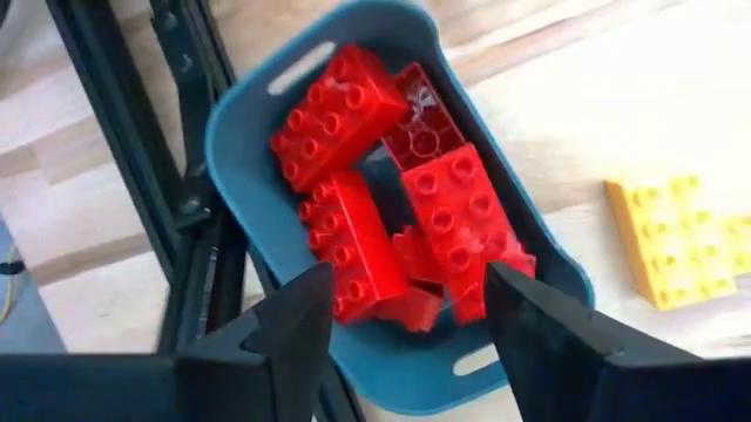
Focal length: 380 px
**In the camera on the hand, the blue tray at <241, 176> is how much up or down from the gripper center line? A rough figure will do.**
Up 15 mm.

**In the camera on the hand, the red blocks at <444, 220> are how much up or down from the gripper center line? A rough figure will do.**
Up 1 mm.

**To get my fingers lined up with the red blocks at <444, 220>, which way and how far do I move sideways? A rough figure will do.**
Right 16 mm.

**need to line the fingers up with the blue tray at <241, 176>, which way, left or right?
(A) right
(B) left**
B

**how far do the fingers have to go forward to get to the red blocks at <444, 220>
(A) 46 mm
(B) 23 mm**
A

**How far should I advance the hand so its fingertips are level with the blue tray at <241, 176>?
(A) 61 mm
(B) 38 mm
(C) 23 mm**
A

